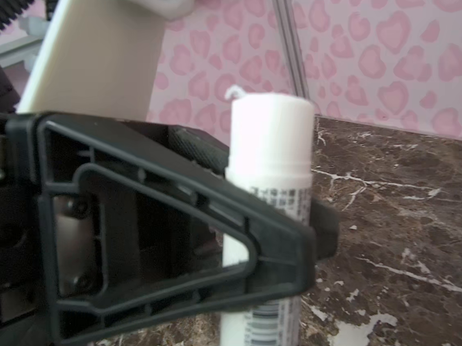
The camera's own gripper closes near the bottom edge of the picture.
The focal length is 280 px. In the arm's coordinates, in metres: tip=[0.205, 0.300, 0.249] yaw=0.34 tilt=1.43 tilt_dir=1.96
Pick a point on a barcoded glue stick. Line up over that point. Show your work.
Barcoded glue stick: pixel (270, 157)
Spot straight below the gripper: (250, 342)
Offset right in the image ≈ 0.025 m
Offset up in the image ≈ 0.014 m
Image right, in the arm's axes = (cos(yaw), sin(yaw)) = (cos(0.34), sin(0.34)) = (0.943, 0.333)
Image up, in the arm's axes = (-sin(yaw), cos(yaw)) = (-0.333, 0.943)
Move = offset right · image right + offset up · image up = 0.025 · (0.943, 0.333) + 0.014 · (-0.333, 0.943) = (0.019, 0.022) m
Target = tip + move = (0.205, 0.300) + (0.019, 0.022) = (0.224, 0.322) m
Distance to move = √(0.019² + 0.022²) = 0.029 m
Lined up before the move (within 0.02 m)? 0.029 ≥ 0.02, so no
